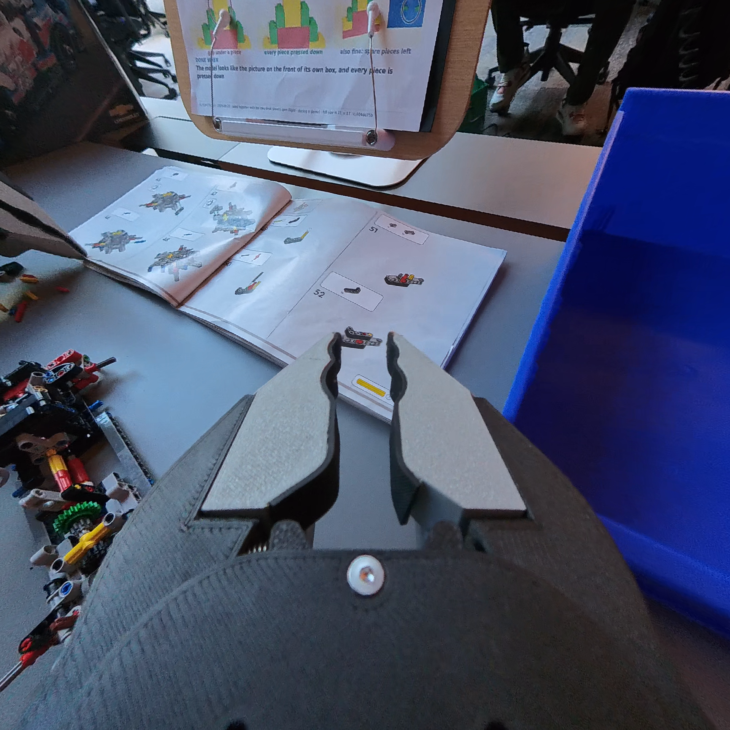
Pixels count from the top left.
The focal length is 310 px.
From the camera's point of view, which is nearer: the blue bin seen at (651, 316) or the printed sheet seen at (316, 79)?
blue bin
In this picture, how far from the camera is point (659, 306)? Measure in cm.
23.9
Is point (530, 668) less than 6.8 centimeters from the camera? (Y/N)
Y
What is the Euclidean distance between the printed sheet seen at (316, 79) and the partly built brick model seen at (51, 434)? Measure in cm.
38.0
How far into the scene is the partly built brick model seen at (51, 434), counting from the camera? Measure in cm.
22.2
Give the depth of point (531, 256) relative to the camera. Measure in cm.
28.5
